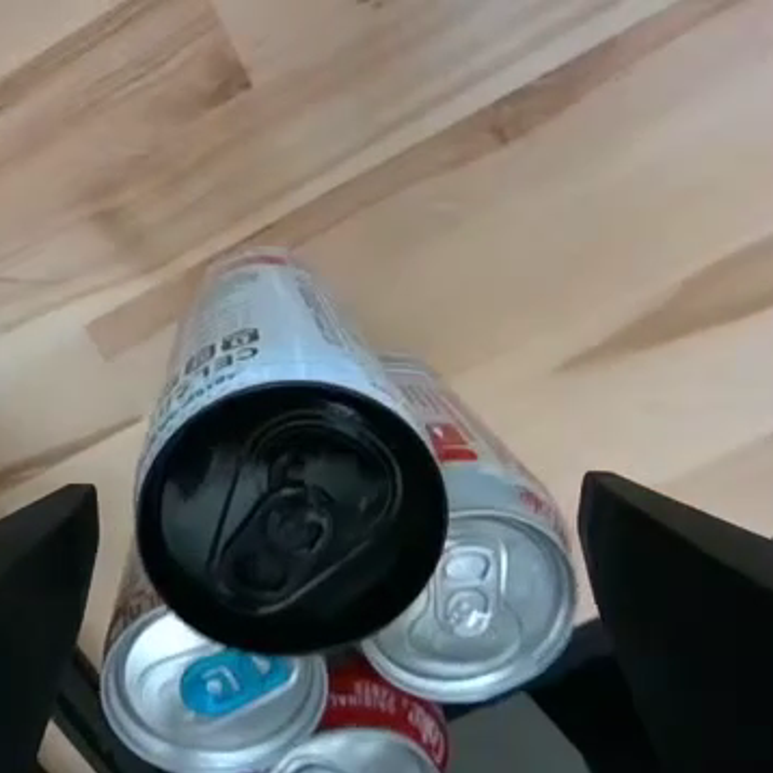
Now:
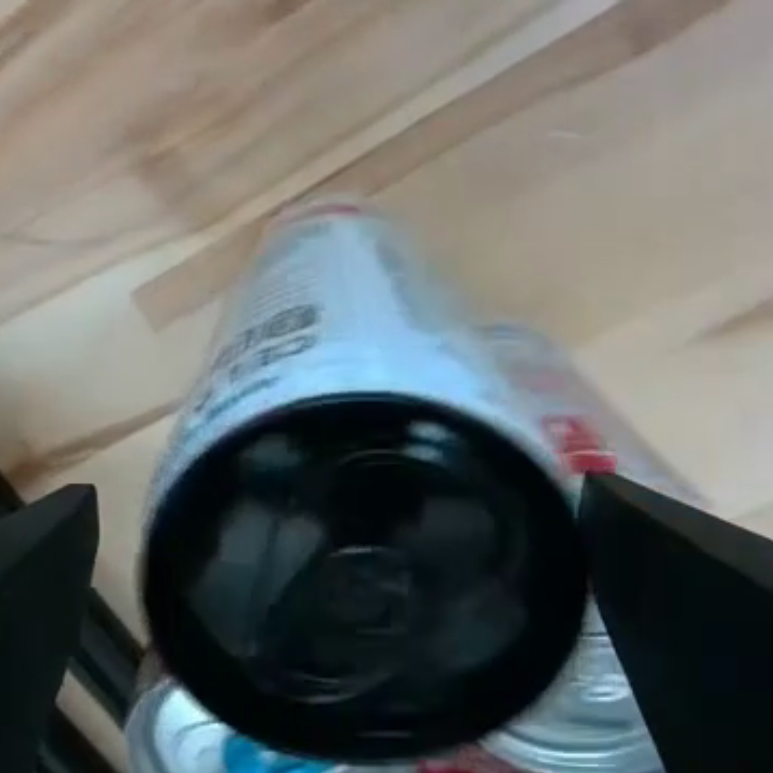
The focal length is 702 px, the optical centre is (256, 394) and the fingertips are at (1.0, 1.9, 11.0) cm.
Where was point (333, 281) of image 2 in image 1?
[269, 311]
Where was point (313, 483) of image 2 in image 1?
[260, 445]
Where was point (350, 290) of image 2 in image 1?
[282, 317]
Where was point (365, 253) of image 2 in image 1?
[291, 292]
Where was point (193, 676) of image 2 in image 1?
[170, 593]
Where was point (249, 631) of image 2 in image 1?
[213, 562]
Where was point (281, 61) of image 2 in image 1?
[220, 137]
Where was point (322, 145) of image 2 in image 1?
[252, 207]
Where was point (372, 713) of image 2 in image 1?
[299, 619]
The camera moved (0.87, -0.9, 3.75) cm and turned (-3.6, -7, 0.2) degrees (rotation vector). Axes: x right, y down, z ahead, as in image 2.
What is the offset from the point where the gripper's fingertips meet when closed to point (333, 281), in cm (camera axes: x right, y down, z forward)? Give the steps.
Same point in image 1: (269, 311)
Lens distortion: small
Without the rotation = (269, 311) rotated by (3.6, 7, -0.2) degrees = (356, 265)
Shift in x = 356 - 333 = 23 px
Pixels from centre = 356 - 256 = 100 px
Depth = (focal length · move right - pixels from centre · move ahead) / shift = (702 · 0.87 - 100 · 3.75) / 23 = (610.74 - 375) / 23 = 235.74 / 23 = 10.2 cm
Right of the camera = (x - centre x) · depth / focal length = (333 - 256) · 10.2 / 702 = 1.1 cm
Down from the camera = (y - centre y) · depth / focal length = (281 - 394) · 10.2 / 702 = -1.6 cm
Offset = (right, down, depth) - fingertips = (1.1, -1.6, 10.2) - (1.0, 1.9, 11.0) = (0.1, -3.5, -0.8) cm
Between the fingers? no
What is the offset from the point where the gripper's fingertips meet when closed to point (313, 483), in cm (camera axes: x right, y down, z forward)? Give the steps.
Same point in image 1: (260, 445)
Lens distortion: small
Without the rotation = (260, 445) rotated by (3.6, 7, -0.2) degrees = (346, 401)
Shift in y = 401 - 483 = -82 px
Pixels from centre = 401 - 394 = 7 px
Depth = (focal length · move down - pixels from centre · move ahead) / shift = (702 · (-0.9) - 7 · 3.75) / (-82) = (-631.8 - 26.25) / (-82) = -658.05 / (-82) = 8.0 cm
Right of the camera = (x - centre x) · depth / focal length = (313 - 256) · 8.0 / 702 = 0.6 cm
Down from the camera = (y - centre y) · depth / focal length = (483 - 394) · 8.0 / 702 = 1.0 cm
Offset = (right, down, depth) - fingertips = (0.6, 1.0, 8.0) - (1.0, 1.9, 11.0) = (-0.4, -0.9, -3.0) cm
Between the fingers? no
